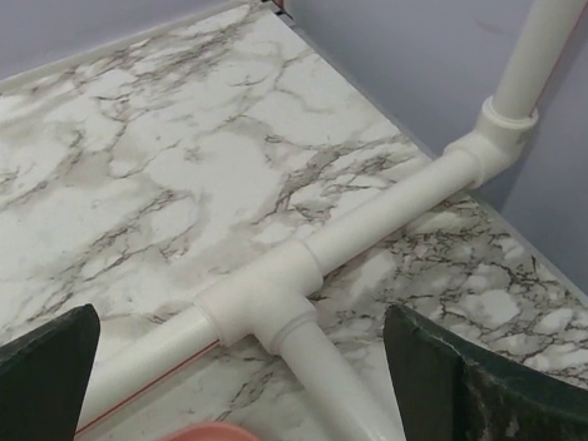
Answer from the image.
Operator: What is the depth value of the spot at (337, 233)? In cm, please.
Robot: The depth is 28.7 centimeters.
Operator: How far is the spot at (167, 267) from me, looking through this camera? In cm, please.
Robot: Depth: 30.4 centimeters.
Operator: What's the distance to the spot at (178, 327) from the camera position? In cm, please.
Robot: The spot at (178, 327) sits about 24.8 centimeters away.
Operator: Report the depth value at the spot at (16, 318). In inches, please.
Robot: 11.1 inches from the camera.
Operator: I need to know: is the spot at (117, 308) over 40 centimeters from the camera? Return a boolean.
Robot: false
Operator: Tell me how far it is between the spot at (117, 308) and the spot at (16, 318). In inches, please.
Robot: 2.4 inches
